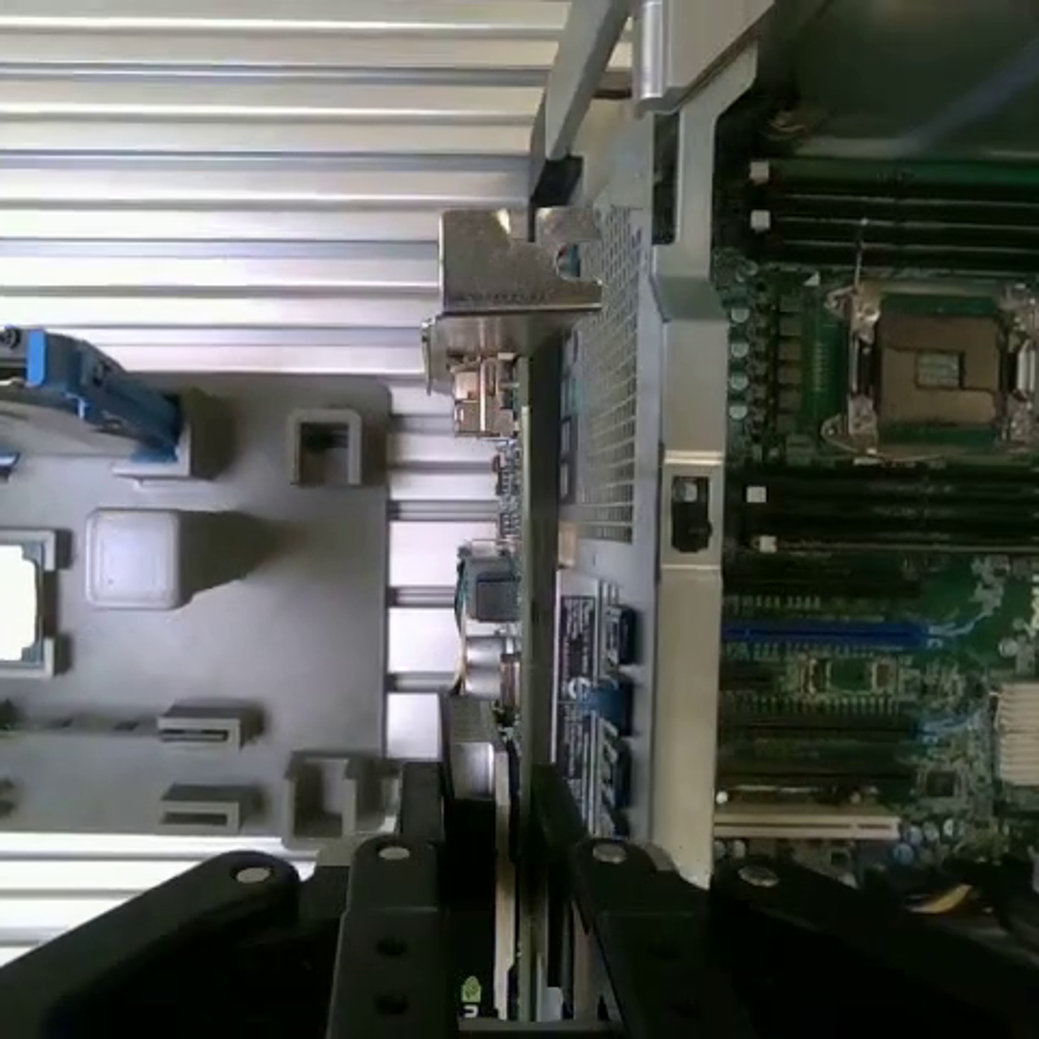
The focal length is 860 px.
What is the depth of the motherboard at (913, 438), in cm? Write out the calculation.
Physical span ~ 30.5 cm
Endpoints: (913, 167), (913, 873)
Span in pixels = 873 - 167 = 706 px
Depth = focal length * physical span / span in pixels = 860 * 30.5 / 706 = 37.2 cm
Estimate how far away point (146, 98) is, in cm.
38.7
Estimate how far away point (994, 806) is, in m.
0.368
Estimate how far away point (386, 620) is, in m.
0.384
